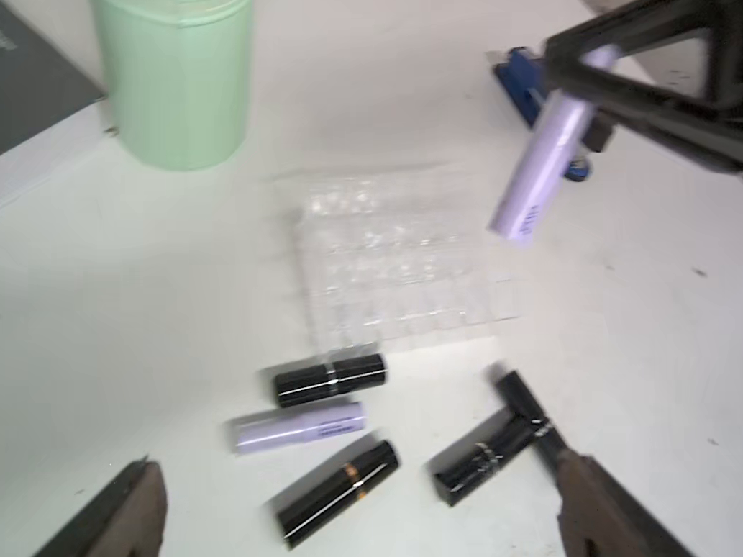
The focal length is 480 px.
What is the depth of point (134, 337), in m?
0.32
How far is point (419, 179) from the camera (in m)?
0.45
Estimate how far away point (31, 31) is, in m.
0.37
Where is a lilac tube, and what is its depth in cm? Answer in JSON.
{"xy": [327, 421], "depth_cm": 30.5}
